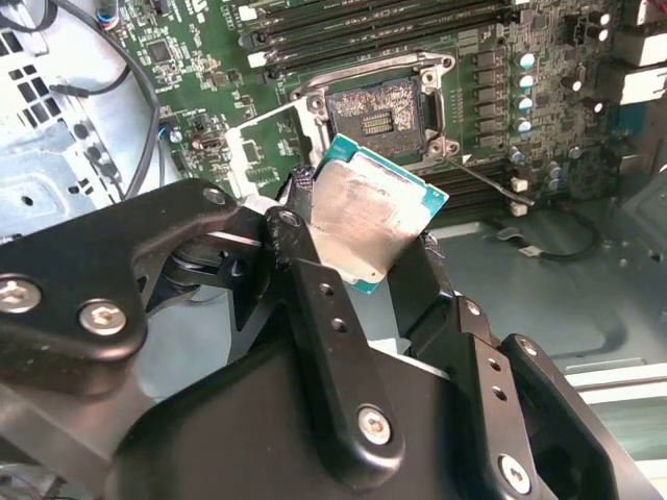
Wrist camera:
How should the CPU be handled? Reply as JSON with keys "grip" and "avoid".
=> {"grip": "hold gently by the edges", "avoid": "touching the contacts on the underside"}
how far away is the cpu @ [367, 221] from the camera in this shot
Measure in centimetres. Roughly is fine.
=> 14
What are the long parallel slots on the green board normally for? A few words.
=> Holding memory (RAM) modules
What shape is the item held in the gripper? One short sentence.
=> It is flat and roughly square.
